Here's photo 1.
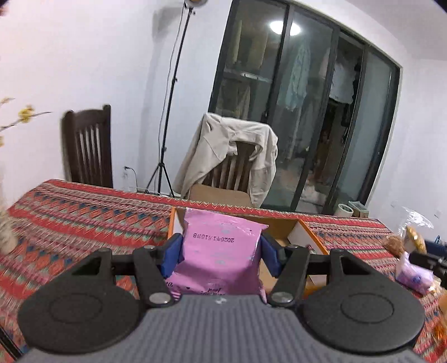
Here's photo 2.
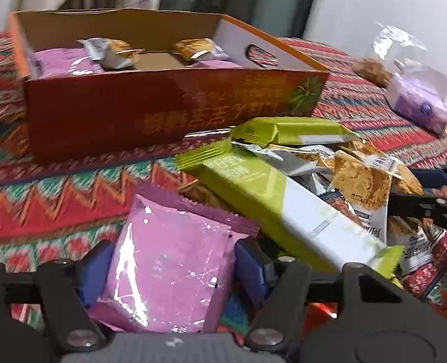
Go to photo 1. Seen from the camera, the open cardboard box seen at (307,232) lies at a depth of 47.8 cm.
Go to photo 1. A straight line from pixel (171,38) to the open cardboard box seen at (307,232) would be 182.0 cm long.
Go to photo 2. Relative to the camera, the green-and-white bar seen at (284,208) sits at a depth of 17.6 cm.
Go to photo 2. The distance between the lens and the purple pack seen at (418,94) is 52.7 cm.
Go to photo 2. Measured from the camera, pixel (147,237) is 13.7 cm away.
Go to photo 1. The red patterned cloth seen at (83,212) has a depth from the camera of 45.8 cm.
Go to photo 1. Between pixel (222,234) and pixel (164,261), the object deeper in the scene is pixel (222,234).
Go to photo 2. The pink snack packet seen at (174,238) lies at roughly 13.9 cm from the camera.
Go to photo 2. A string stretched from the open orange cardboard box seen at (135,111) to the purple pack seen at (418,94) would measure 56.4 cm.
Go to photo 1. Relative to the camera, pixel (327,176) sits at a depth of 262.5 cm.
